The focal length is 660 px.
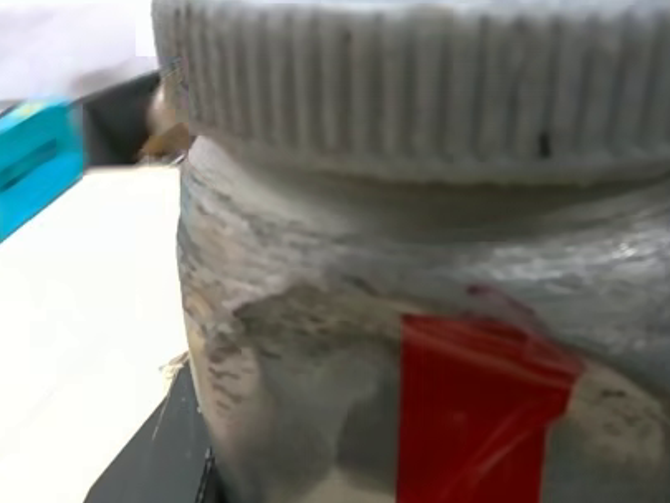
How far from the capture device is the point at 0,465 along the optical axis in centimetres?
32.2

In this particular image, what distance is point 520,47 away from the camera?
45 millimetres

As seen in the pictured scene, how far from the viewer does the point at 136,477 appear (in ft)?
0.21

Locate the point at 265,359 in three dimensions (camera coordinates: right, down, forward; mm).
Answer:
(-6, 9, 55)

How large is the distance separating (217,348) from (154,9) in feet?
0.10

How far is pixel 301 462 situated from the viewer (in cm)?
5.5

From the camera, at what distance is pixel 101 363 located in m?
0.40

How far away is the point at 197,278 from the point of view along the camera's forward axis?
58 millimetres

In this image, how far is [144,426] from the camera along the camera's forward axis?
69 millimetres

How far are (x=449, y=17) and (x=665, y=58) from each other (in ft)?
0.05

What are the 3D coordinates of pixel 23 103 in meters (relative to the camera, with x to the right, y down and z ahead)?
(-0.352, -0.167, 0.754)

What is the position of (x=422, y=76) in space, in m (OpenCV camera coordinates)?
(0.006, -0.012, 0.047)

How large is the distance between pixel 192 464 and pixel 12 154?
668mm

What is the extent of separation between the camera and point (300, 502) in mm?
56

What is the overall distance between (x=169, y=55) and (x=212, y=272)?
19mm

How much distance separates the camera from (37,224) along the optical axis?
0.64 metres
